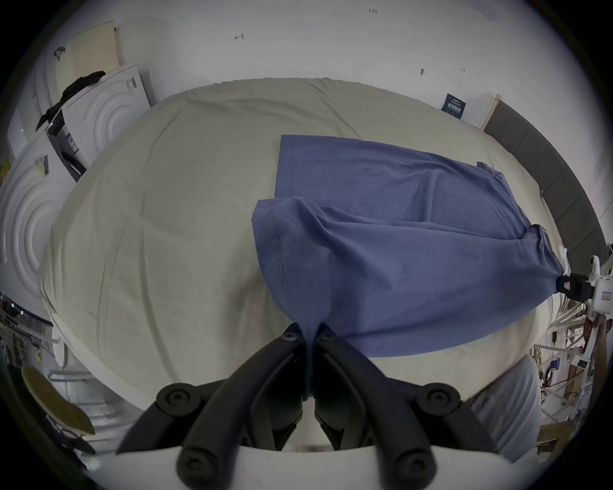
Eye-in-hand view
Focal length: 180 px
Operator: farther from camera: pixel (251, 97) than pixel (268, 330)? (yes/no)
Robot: Yes
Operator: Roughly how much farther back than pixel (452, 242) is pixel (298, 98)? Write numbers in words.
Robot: Twenty-one centimetres
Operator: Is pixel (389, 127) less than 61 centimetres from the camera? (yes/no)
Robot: Yes
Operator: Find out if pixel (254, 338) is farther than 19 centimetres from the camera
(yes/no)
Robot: No
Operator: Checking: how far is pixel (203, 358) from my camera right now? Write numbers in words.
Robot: Twelve centimetres
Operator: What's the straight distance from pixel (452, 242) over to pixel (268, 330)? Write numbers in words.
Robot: Twenty-three centimetres
